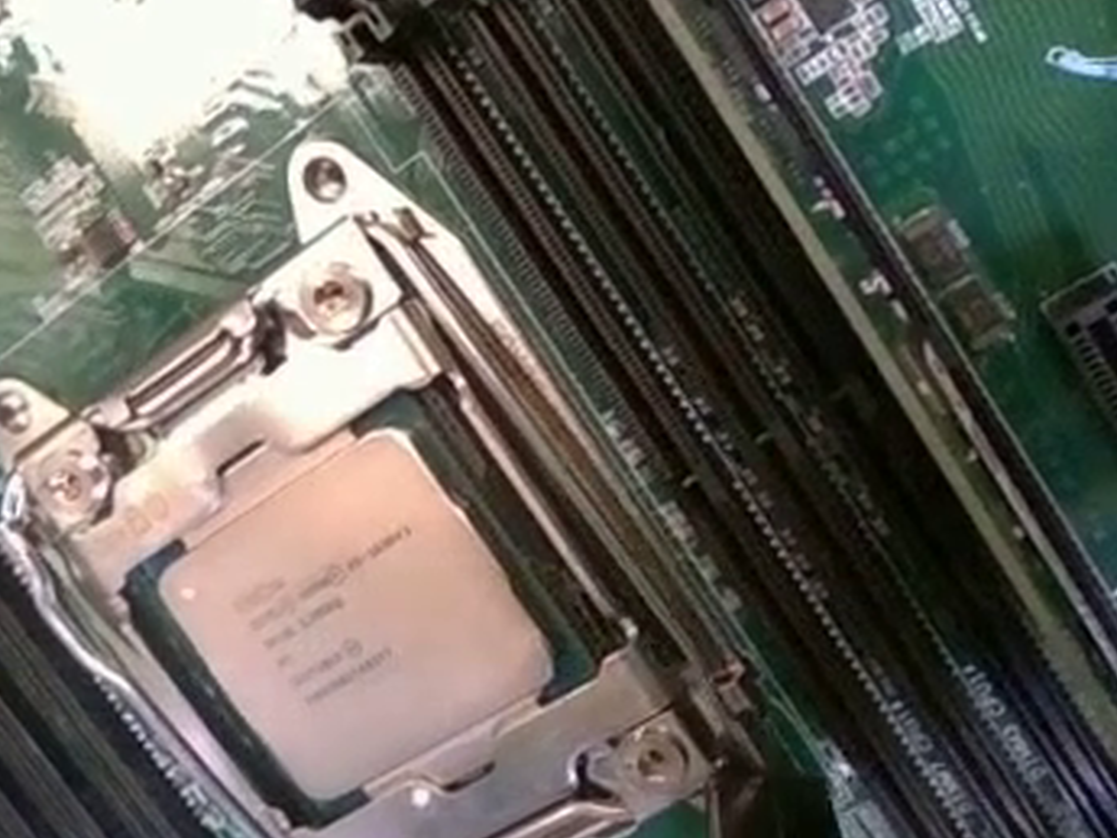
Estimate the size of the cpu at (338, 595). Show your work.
True span ≈ 3.9 cm
Edge pixels: (269, 492), (438, 745)
Span in pixels = √((438 − 269)² + (745 − 492)²) = 304 px
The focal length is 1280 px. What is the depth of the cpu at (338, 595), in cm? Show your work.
Distance from the camera = focal length × true span ÷ span in pixels = 1280 × 3.9 ÷ 304 = 16.4 cm
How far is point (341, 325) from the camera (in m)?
0.15
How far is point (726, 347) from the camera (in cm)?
14.6
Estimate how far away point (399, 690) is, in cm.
16.2
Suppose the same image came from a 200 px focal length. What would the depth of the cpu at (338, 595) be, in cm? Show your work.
Distance from the camera = focal length × true span ÷ span in pixels = 200 × 3.9 ÷ 304 = 2.6 cm
